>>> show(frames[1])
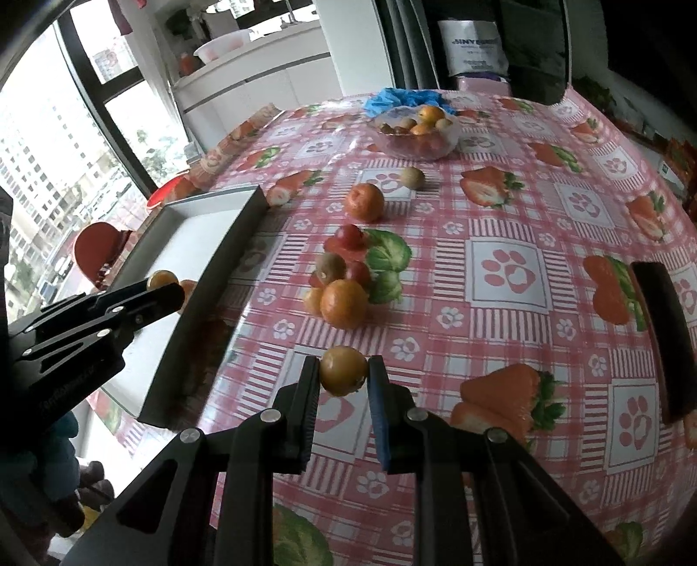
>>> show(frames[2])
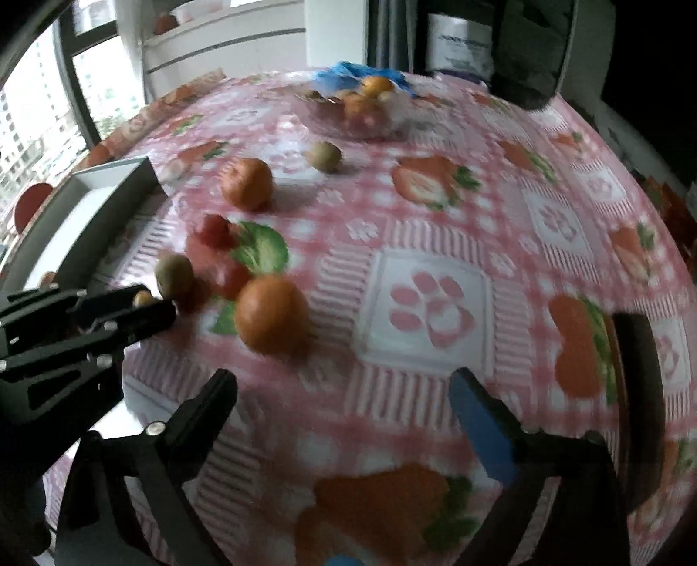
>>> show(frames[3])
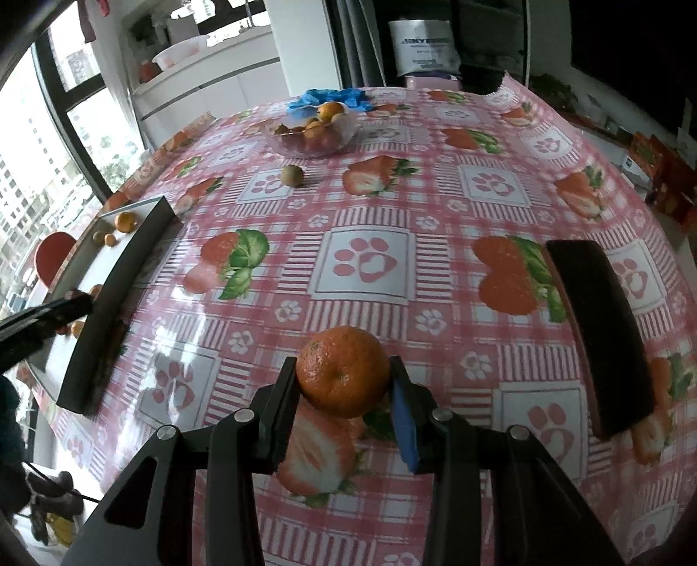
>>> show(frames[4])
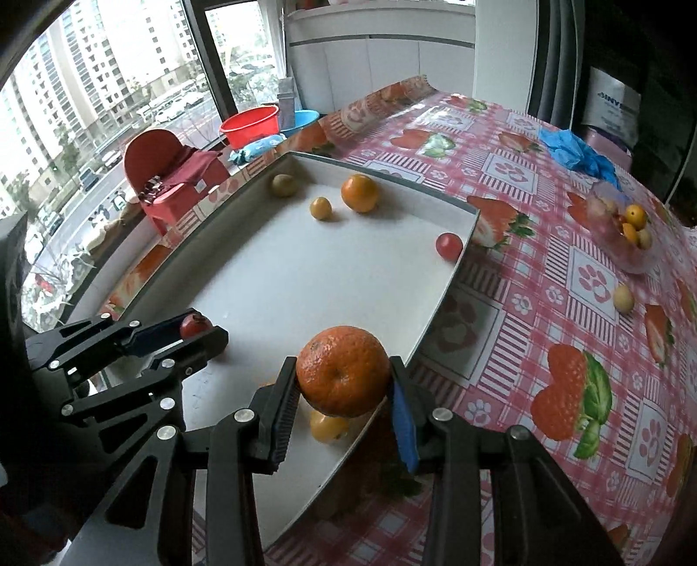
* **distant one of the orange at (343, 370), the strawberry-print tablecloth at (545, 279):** strawberry-print tablecloth
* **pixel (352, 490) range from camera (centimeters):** 13.1
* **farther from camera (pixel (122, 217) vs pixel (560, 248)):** pixel (122, 217)
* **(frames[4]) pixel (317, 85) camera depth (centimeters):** 131.5
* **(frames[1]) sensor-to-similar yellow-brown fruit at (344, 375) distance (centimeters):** 10.7
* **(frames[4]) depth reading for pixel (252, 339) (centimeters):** 18.7
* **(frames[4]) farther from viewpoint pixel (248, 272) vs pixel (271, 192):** pixel (271, 192)
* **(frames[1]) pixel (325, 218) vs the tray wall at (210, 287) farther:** pixel (325, 218)
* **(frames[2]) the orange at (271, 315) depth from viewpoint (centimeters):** 10.6
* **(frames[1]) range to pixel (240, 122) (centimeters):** 137.5
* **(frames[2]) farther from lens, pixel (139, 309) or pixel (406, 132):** pixel (406, 132)
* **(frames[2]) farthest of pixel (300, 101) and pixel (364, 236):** pixel (300, 101)
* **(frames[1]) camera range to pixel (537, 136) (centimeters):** 29.4
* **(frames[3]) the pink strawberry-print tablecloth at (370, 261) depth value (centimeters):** 19.6
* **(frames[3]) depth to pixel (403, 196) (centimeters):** 23.7
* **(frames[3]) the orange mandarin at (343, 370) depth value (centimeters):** 9.6
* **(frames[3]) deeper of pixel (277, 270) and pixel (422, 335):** pixel (277, 270)
